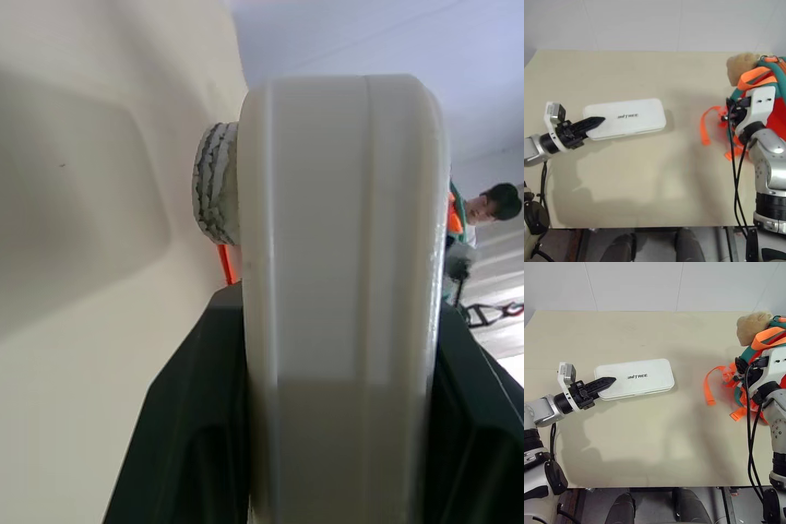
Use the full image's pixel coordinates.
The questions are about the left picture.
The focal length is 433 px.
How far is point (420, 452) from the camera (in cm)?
6.3
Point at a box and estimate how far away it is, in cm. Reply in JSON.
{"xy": [341, 274], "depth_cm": 6.1}
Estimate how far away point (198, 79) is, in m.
0.39
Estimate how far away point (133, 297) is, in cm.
21.3
